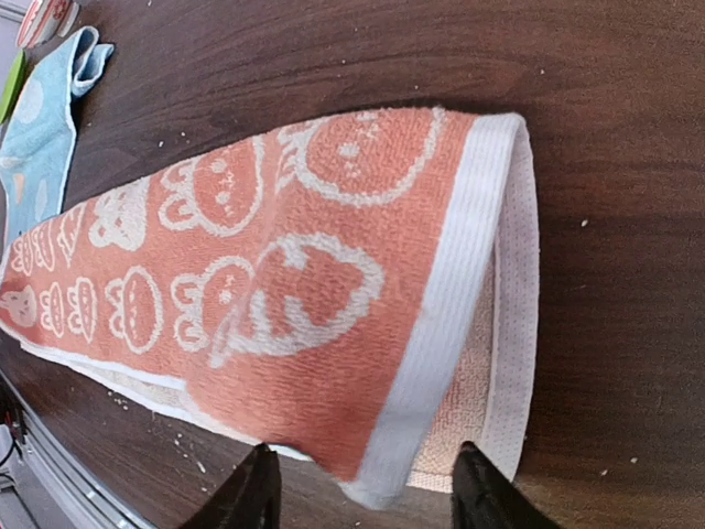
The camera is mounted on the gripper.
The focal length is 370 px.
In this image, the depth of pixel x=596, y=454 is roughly 10 centimeters.
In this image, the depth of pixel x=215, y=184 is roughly 15 centimeters.
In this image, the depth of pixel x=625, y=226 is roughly 10 centimeters.
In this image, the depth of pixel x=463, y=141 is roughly 10 centimeters.
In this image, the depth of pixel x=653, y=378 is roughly 9 centimeters.
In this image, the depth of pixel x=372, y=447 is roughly 10 centimeters.
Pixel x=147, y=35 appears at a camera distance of 21 centimeters.
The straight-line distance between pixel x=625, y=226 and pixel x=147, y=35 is 31 centimeters.
